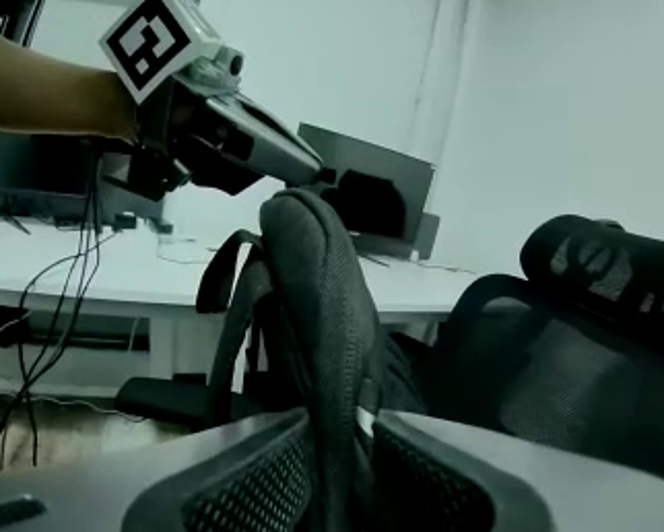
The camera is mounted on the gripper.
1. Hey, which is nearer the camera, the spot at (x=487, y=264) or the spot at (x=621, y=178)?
the spot at (x=621, y=178)
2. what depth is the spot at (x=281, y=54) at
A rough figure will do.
approximately 1.2m
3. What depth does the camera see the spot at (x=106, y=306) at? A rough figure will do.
approximately 0.6m
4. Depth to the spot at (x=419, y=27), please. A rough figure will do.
approximately 1.4m
